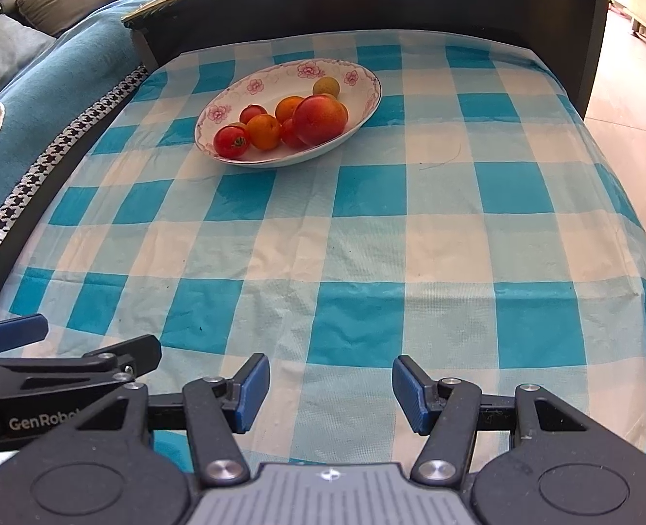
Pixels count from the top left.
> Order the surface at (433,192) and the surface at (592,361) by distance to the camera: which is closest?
The surface at (592,361)
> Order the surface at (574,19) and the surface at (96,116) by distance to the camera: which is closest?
The surface at (574,19)
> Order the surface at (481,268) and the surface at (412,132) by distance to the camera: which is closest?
The surface at (481,268)
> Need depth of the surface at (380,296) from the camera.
About 22.1 cm
